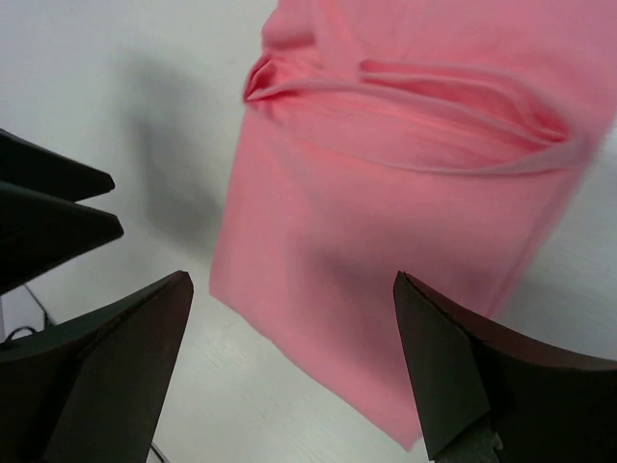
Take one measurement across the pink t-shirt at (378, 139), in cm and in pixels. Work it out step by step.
Actual span ~ 19.2 cm
Edge pixels: (258, 63), (540, 243)
Apparent span = sqrt((540 - 258)**2 + (243 - 63)**2) = 335 px
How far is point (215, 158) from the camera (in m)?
0.294
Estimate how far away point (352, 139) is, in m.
0.207
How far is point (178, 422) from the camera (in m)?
0.428
